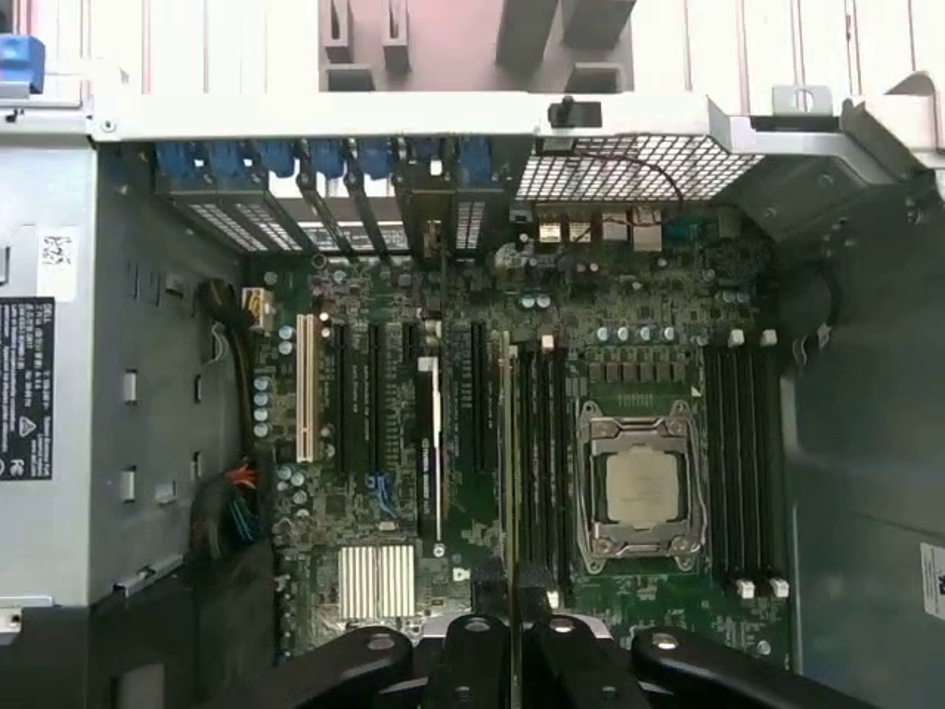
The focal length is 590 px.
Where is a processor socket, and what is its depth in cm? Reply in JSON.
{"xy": [638, 501], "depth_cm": 34.6}
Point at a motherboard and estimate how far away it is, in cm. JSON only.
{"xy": [552, 405], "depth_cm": 35.5}
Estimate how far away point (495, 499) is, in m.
0.352
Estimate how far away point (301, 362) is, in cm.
33.9
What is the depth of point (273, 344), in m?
0.351
